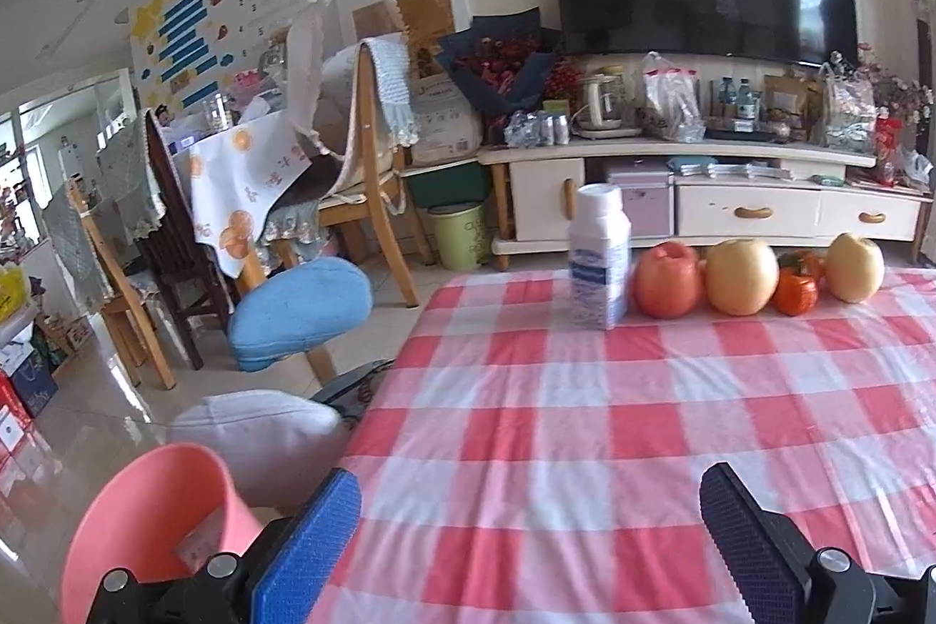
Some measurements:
Input: Suppose one were moved onto the camera's line of sight to the other, both keeping their distances. Which of the white bottle at (600, 226) or the blue padded stool at (310, 304) would do the blocking?
Output: The white bottle
Input: If the arm is centered on the white bottle at (600, 226) and needs to be centered on the blue padded stool at (310, 304), does it move right or left in the camera view?
Output: Left
Input: With one ping from a sonar on the camera, would it pick up the echo off the blue padded stool at (310, 304) after the one off the white bottle at (600, 226)?
Output: Yes
Input: Which thirds line would the blue padded stool at (310, 304) have to cross the centre of the frame to reach: left or right?
Output: Right
